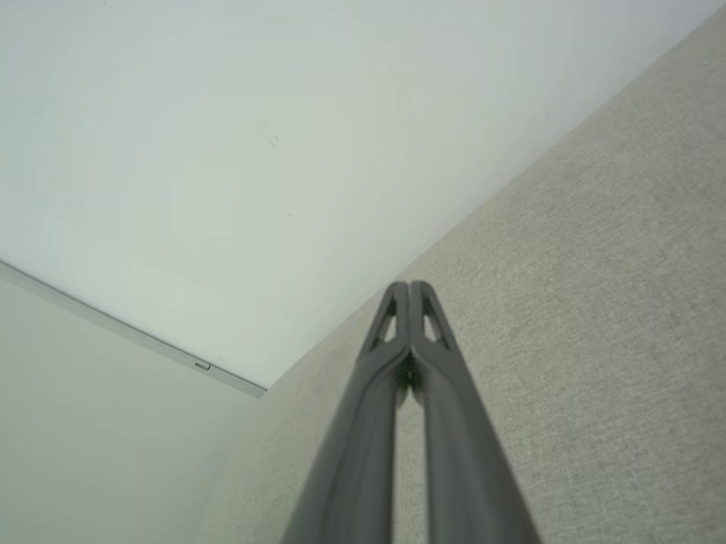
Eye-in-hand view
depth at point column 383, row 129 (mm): 588
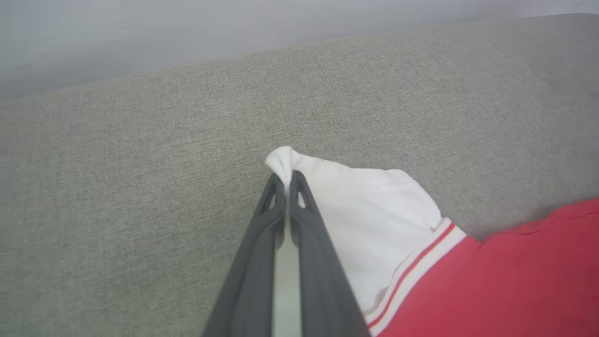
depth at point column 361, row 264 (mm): 147
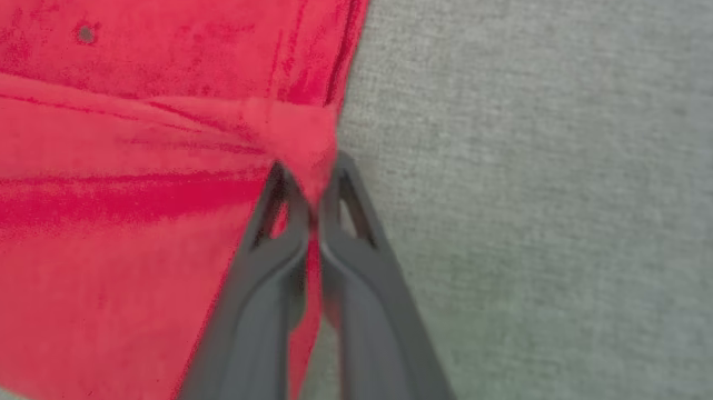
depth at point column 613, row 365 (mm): 137
